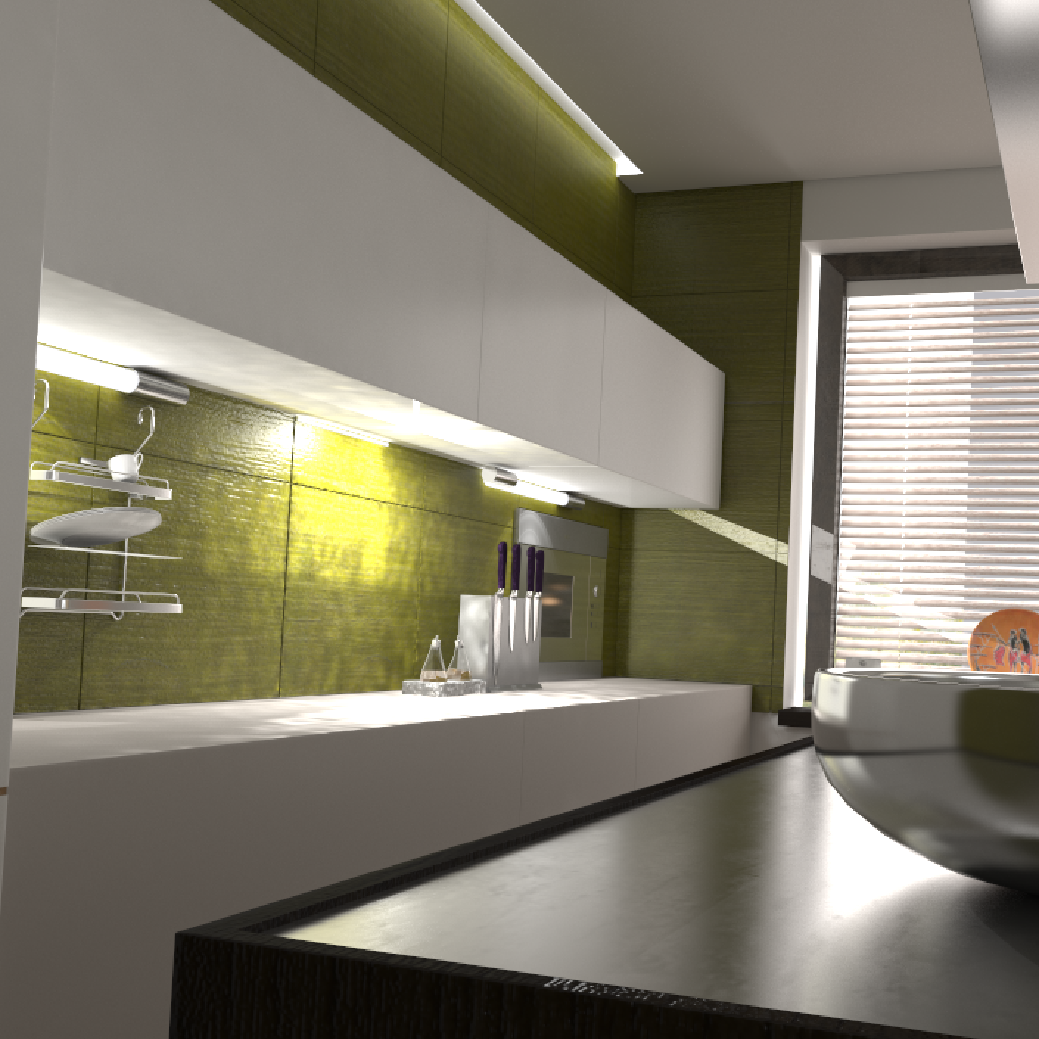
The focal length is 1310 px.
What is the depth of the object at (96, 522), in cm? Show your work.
Edges: (38, 523), (160, 523)
True span: about 17.9 cm
Apparent span = 160 - 38 = 122 px
Depth = focal length * true span / apparent span = 1310 * 17.9 / 122 = 192.2 cm
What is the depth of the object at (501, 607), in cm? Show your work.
Edges: (502, 541), (499, 688)
True span: about 34.3 cm
Apparent span = sqrt((502 - 499)^2 + (688 - 541)^2) = 147 px
Depth = focal length * true span / apparent span = 1310 * 34.3 / 147 = 305.7 cm
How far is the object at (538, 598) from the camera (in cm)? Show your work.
Edges: (540, 547), (537, 640)
True span: about 23.0 cm
Apparent span = sqrt((540 - 537)^2 + (640 - 547)^2) = 93 px
Depth = focal length * true span / apparent span = 1310 * 23.0 / 93 = 324.0 cm
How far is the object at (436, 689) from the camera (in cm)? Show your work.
Edges: (401, 687), (471, 688)
True span: about 15.2 cm
Apparent span = sqrt((471 - 401)^2 + (688 - 687)^2) = 70 px
Depth = focal length * true span / apparent span = 1310 * 15.2 / 70 = 284.5 cm
